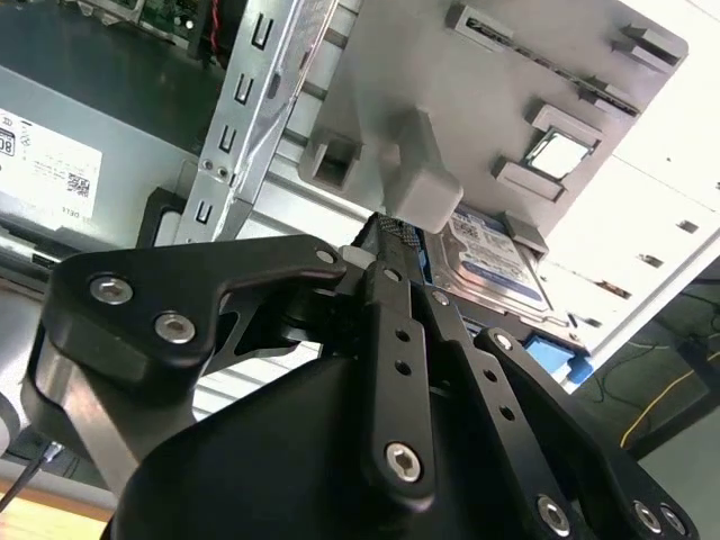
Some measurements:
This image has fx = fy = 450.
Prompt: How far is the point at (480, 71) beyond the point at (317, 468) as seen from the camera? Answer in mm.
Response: 253 millimetres

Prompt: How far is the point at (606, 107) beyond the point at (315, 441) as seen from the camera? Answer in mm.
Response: 236 millimetres

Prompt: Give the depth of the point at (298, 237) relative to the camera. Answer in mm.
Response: 115 millimetres

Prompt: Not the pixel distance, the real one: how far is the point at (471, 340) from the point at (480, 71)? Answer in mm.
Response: 261 millimetres

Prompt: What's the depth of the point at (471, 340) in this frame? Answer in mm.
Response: 119 millimetres

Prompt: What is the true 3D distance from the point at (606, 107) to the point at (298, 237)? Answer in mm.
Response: 285 millimetres

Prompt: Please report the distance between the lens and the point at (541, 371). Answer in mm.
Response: 110 millimetres

